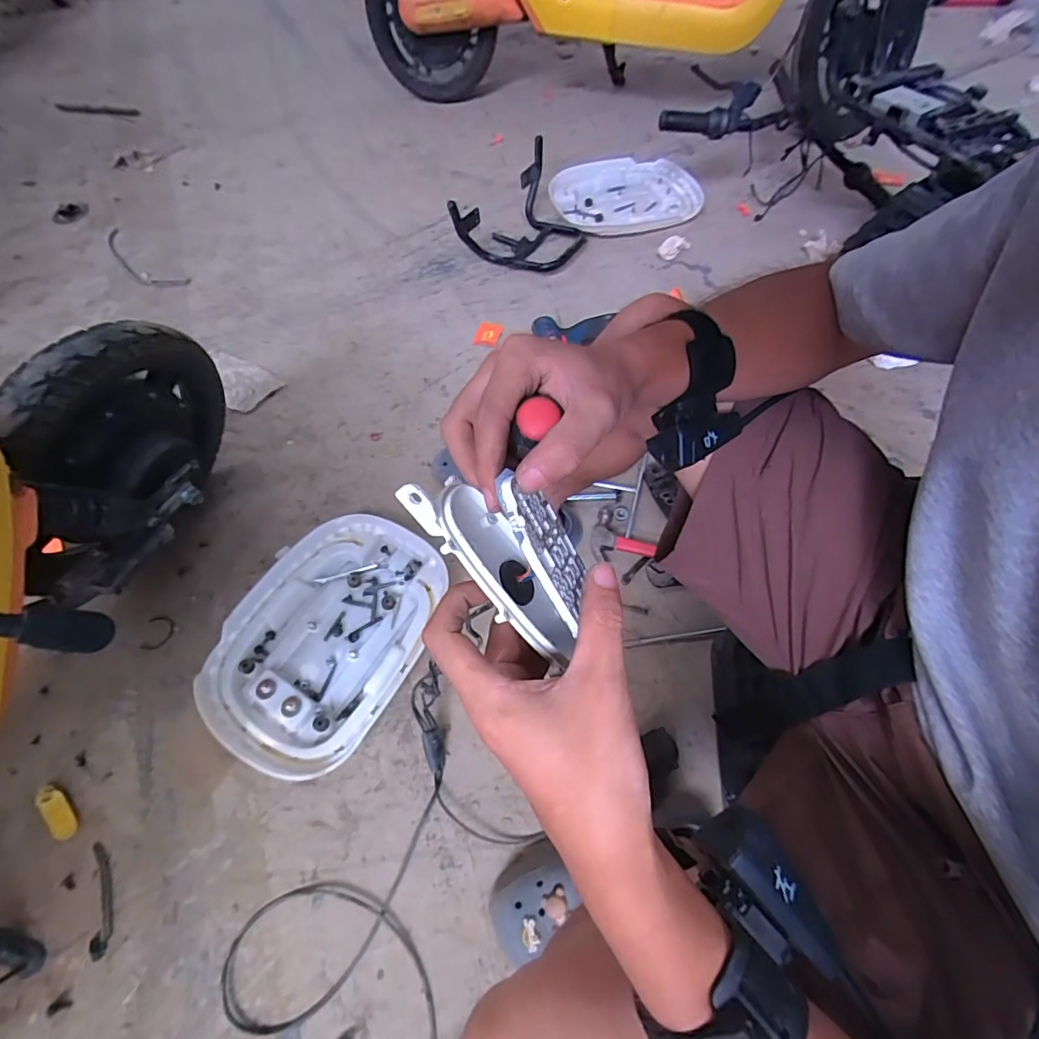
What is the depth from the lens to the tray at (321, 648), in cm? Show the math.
Opposite edges: (405, 527), (241, 762)
Real span across the line of sight ≈ 41.0 cm
Apparent span = sqrt((405 - 241)^2 + (762 - 527)^2) = 287 px
Focal length ≈ 510 px
Distance from the camera = focal length * real span / apparent span = 510 * 41.0 / 287 = 72.9 cm
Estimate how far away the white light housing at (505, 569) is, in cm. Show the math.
Opposite edges: (413, 484), (562, 669)
Real span across the line of sight ≈ 12.4 cm
Apparent span = sqrt((562 - 413)^2 + (669 - 484)^2) = 238 px
Distance from the camera = focal length * real span / apparent span = 510 * 12.4 / 238 = 26.6 cm
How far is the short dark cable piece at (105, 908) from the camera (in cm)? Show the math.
Opposite edges: (101, 842), (97, 961)
Real span across the line of sight ≈ 14.0 cm
Apparent span = sqrt((101 - 97)^2 + (961 - 842)^2) = 119 px
Distance from the camera = focal length * real span / apparent span = 510 * 14.0 / 119 = 60.0 cm
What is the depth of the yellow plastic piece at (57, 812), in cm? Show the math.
Opposite edges: (44, 785), (71, 837)
Real span across the line of sight ≈ 7.5 cm
Apparent span = sqrt((71 - 44)^2 + (837 - 785)^2) = 59 px
Distance from the camera = focal length * real span / apparent span = 510 * 7.5 / 59 = 64.8 cm
